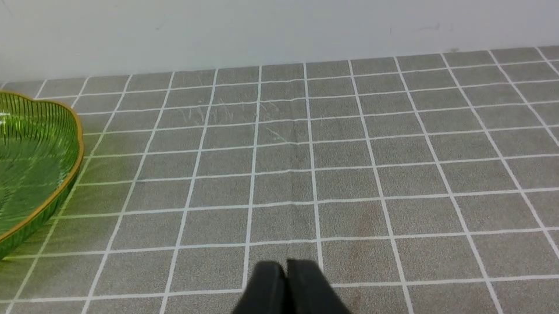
Is the surface at (420, 81) or the surface at (36, 243) the nearer one? Tell me briefly.
The surface at (36, 243), I think.
Which of these is closer to the viewer: the surface at (374, 118) or the surface at (345, 201)? Tell me briefly.
The surface at (345, 201), I think.
Of the surface at (247, 41) and the surface at (271, 223), which sits deeper in the scene? Answer in a sentence.
That would be the surface at (247, 41).
What distance separates the surface at (306, 107) from the camera? Tell me briefly.
Roughly 49.7 centimeters.
Estimate the real-world distance between the surface at (420, 81) and the surface at (271, 223). Tell me briefly.
~24.5 centimeters
How far is the surface at (36, 243) from the surface at (374, 118)? Tell me briefly.
Straight line: 28.9 centimeters.
